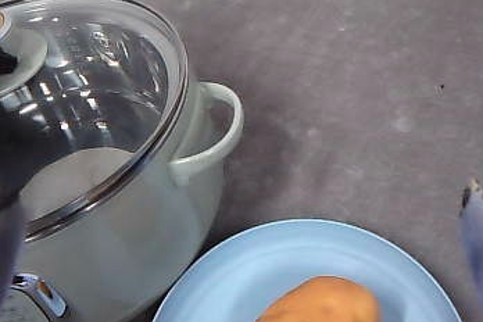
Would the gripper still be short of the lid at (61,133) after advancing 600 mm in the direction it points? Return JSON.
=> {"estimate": false}
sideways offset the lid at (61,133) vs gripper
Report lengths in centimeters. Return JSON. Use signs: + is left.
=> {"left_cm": 15}
